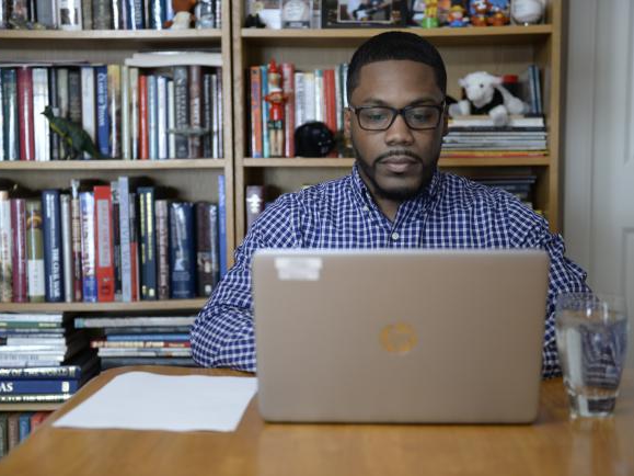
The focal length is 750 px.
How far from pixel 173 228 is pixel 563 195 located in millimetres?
1261

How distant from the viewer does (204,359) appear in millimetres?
1282

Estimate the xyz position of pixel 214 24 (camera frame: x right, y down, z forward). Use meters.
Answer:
(-0.30, -0.61, 2.16)

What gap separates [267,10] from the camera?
222 cm

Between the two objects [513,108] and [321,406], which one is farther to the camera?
[513,108]

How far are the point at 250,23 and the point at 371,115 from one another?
75cm

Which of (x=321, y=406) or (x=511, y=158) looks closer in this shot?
(x=321, y=406)

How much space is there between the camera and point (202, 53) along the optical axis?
86.1 inches

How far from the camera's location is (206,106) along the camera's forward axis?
2216mm

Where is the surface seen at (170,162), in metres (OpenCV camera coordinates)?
(-0.42, -0.21, 2.14)

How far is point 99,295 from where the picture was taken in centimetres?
220

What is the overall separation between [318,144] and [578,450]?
1490 millimetres

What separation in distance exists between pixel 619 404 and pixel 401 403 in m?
0.32

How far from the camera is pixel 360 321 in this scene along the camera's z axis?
2.75 ft

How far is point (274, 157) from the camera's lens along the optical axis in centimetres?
220

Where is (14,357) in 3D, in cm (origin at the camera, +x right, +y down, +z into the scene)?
(-88, 35, 218)

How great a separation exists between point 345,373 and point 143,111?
61.7 inches

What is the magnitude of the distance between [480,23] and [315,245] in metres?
0.90

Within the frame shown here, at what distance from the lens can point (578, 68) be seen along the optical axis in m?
2.41

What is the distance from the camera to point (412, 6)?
2.21 metres

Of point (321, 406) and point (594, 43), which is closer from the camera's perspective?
point (321, 406)
